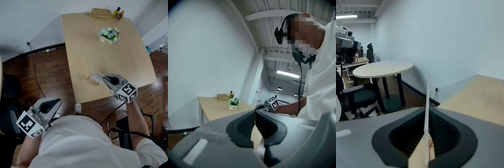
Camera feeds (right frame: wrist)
Prompt: The point at 491,100 is how far from the camera?
Response: 0.40 meters

Prompt: The point at 380,109 is how far from the camera?
Response: 1.49 meters

Prompt: The point at 494,31 is how far from the camera?
Response: 0.48 meters

Prompt: The point at 378,25 is how far from the camera?
Response: 2.99 meters

Prompt: The point at 482,12 is how far from the camera?
Response: 0.47 meters

Prompt: The point at 422,62 is how far from the camera?
Response: 1.41 meters

